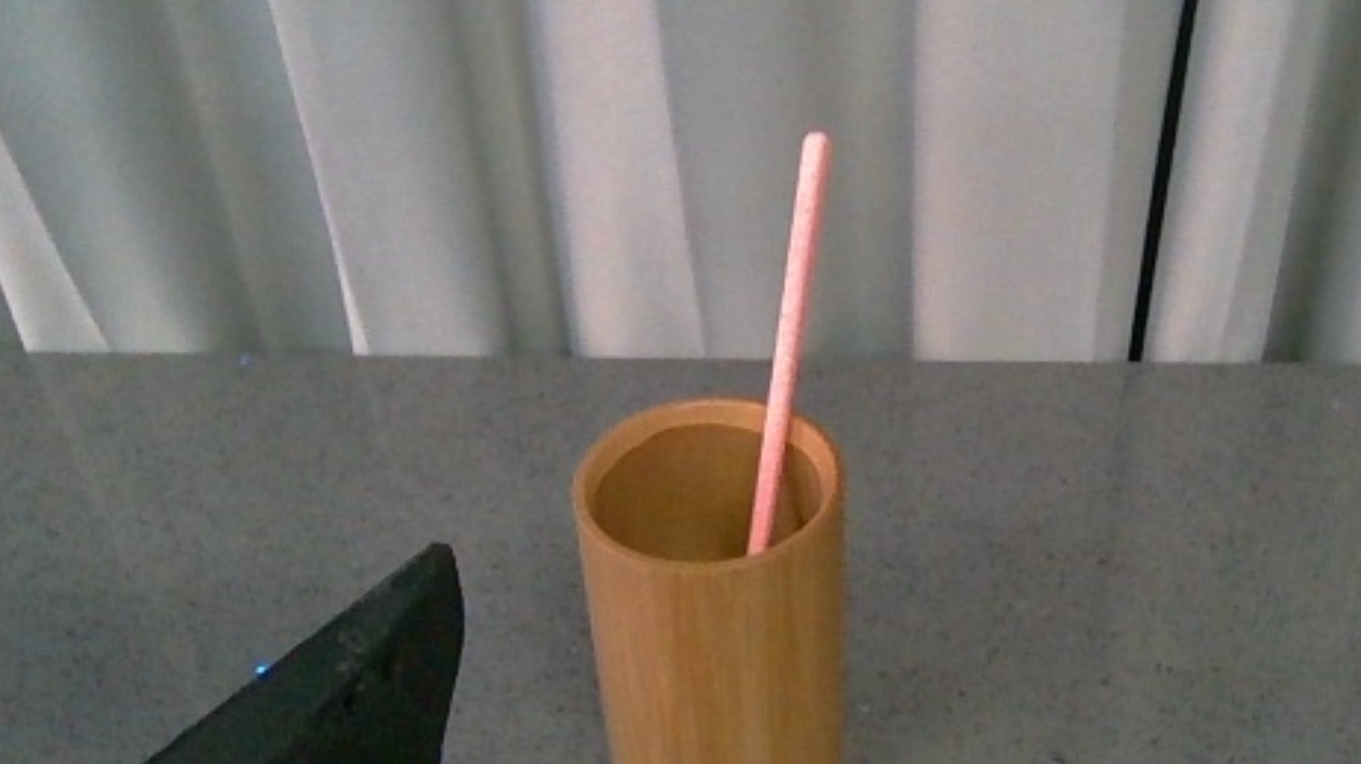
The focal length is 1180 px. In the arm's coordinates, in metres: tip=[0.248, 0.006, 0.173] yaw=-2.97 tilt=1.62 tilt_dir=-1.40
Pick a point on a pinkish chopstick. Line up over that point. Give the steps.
Pinkish chopstick: pixel (789, 336)
Spot straight below the gripper: below the image
Gap right in the image ≈ -0.022 m
Gap up in the image ≈ 0.245 m
Image right, in the arm's axes = (cos(yaw), sin(yaw)) = (cos(-2.97), sin(-2.97)) = (-0.985, -0.171)
Image up, in the arm's axes = (-sin(yaw), cos(yaw)) = (0.171, -0.985)
Move = gap right × image right + gap up × image up = -0.022 × (-0.985, -0.171) + 0.245 × (0.171, -0.985) = (0.064, -0.238) m
Target = tip + move = (0.248, 0.006) + (0.064, -0.238) = (0.312, -0.232) m
Length of the move = √(0.064² + (-0.238)²) = 0.246 m
Lined up before moving (within 0.02 m)? 0.246 ≥ 0.02, so no
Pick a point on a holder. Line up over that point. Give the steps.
Holder: pixel (712, 633)
Spot straight below the gripper: below the image
Gap right in the image ≈ -0.043 m
Gap up in the image ≈ 0.173 m
Image right, in the arm's axes = (cos(yaw), sin(yaw)) = (cos(-2.97), sin(-2.97)) = (-0.985, -0.171)
Image up, in the arm's axes = (-sin(yaw), cos(yaw)) = (0.171, -0.985)
Move = gap right × image right + gap up × image up = -0.043 × (-0.985, -0.171) + 0.173 × (0.171, -0.985) = (0.072, -0.163) m
Target = tip + move = (0.248, 0.006) + (0.072, -0.163) = (0.320, -0.157) m
Length of the move = √(0.072² + (-0.163)²) = 0.178 m
Lined up before moving (within 0.02 m)? 0.178 ≥ 0.02, so no
